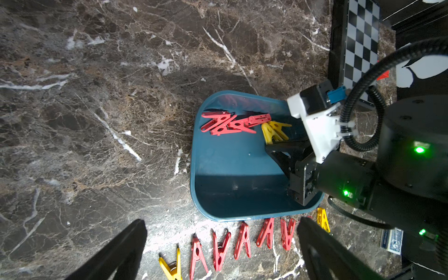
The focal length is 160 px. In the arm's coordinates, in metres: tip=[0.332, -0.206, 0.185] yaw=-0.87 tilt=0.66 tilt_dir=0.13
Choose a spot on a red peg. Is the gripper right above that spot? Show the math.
Red peg: pixel (196, 248)
Going straight down, the gripper lands at: (179, 177)
Offset right in the picture: about 0.029 m
Offset up in the picture: about -0.105 m
Picture right, in the arm's axes = (cos(yaw), sin(yaw)) = (cos(-0.87), sin(-0.87)) = (0.645, -0.764)
Picture up, in the arm's axes = (-sin(yaw), cos(yaw)) = (0.764, 0.645)
Move = offset right * picture right + offset up * picture up = 0.029 * (0.645, -0.764) + (-0.105) * (0.764, 0.645) = (-0.062, -0.090) m
Goal = tip + move = (0.332, -0.206) + (-0.062, -0.090) = (0.270, -0.296) m
Length of the move = sqrt((-0.062)^2 + (-0.090)^2) = 0.109 m
Lined up (within 0.02 m)? 0.109 >= 0.02, so no
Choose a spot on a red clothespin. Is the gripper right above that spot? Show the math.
Red clothespin: pixel (287, 230)
Going straight down, the gripper lands at: (179, 177)
Offset right in the picture: about 0.210 m
Offset up in the picture: about -0.111 m
Picture right, in the arm's axes = (cos(yaw), sin(yaw)) = (cos(-0.87), sin(-0.87)) = (0.645, -0.764)
Picture up, in the arm's axes = (-sin(yaw), cos(yaw)) = (0.764, 0.645)
Move = offset right * picture right + offset up * picture up = 0.210 * (0.645, -0.764) + (-0.111) * (0.764, 0.645) = (0.051, -0.232) m
Goal = tip + move = (0.332, -0.206) + (0.051, -0.232) = (0.383, -0.438) m
Length of the move = sqrt(0.051^2 + (-0.232)^2) = 0.238 m
Lined up (within 0.02 m)? 0.238 >= 0.02, so no
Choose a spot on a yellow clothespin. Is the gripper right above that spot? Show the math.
Yellow clothespin: pixel (322, 214)
Going straight down, the gripper lands at: (179, 177)
Offset right in the picture: about 0.312 m
Offset up in the picture: about -0.094 m
Picture right, in the arm's axes = (cos(yaw), sin(yaw)) = (cos(-0.87), sin(-0.87)) = (0.645, -0.764)
Picture up, in the arm's axes = (-sin(yaw), cos(yaw)) = (0.764, 0.645)
Move = offset right * picture right + offset up * picture up = 0.312 * (0.645, -0.764) + (-0.094) * (0.764, 0.645) = (0.129, -0.299) m
Goal = tip + move = (0.332, -0.206) + (0.129, -0.299) = (0.461, -0.505) m
Length of the move = sqrt(0.129^2 + (-0.299)^2) = 0.326 m
Lined up (within 0.02 m)? 0.326 >= 0.02, so no
